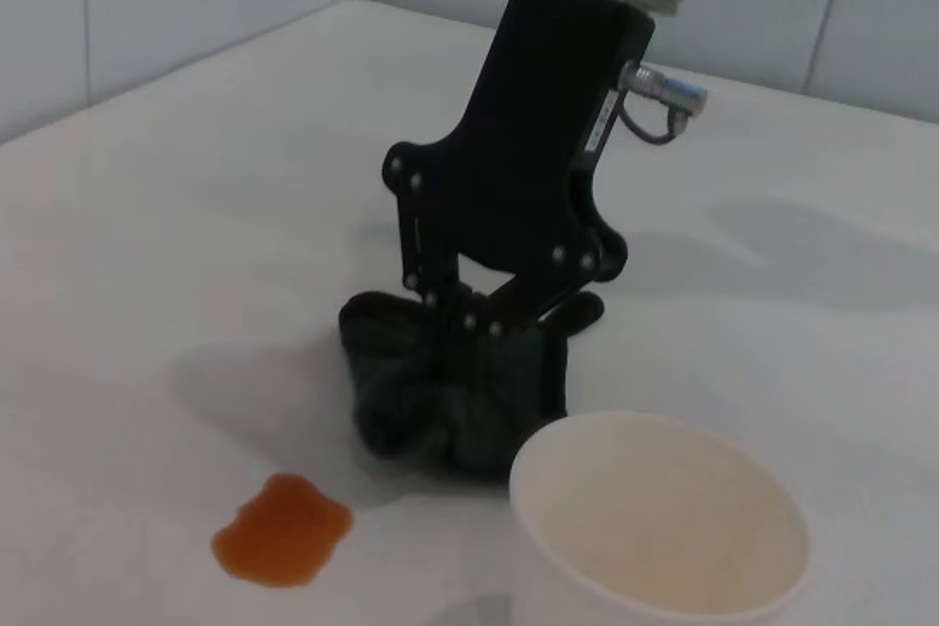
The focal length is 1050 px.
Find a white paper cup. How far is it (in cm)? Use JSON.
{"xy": [654, 526], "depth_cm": 29.0}
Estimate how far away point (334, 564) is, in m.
0.336
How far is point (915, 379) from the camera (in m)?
0.483
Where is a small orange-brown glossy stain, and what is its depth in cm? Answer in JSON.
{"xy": [286, 531], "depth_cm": 34.6}
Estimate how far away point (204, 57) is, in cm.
76.1
